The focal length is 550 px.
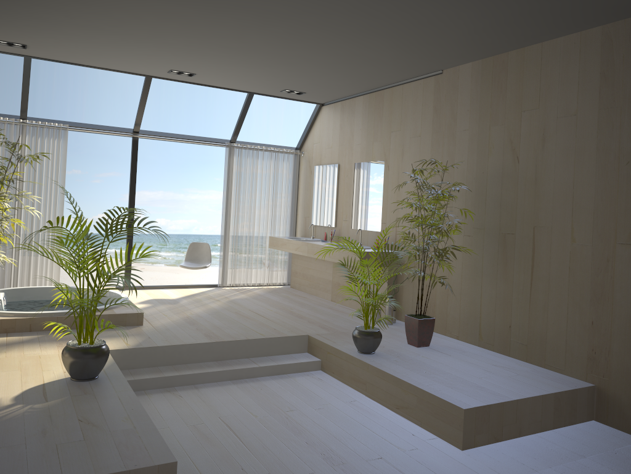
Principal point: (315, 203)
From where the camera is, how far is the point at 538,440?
3693mm

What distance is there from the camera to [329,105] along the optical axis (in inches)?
307

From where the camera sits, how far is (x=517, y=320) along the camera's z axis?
479cm

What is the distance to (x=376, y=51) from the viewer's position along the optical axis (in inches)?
206

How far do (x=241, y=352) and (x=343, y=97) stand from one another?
389cm

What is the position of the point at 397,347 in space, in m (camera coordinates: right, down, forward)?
(0.75, 1.30, 4.97)

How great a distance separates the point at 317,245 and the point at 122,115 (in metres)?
12.3

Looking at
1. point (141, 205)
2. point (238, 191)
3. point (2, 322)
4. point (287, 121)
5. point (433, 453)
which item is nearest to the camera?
point (433, 453)

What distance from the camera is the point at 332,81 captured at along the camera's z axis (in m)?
6.54

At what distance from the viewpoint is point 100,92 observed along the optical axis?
16.7 m

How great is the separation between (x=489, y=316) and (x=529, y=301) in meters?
0.48

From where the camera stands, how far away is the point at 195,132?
1782 centimetres

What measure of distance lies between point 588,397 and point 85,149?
15.7 metres

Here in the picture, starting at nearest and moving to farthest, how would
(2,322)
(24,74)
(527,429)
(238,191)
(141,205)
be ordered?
(527,429) → (2,322) → (24,74) → (238,191) → (141,205)

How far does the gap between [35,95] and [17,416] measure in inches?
590

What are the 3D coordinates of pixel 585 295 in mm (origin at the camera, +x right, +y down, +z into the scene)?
(2097, 707, 4243)

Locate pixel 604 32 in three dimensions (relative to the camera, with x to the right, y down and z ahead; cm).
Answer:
(223, -133, 421)

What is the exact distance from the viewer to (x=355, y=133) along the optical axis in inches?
283

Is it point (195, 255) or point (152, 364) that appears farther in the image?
point (195, 255)

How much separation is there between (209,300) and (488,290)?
3434 millimetres

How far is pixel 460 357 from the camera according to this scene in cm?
472

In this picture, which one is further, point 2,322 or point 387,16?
point 2,322

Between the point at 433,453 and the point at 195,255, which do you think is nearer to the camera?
the point at 433,453
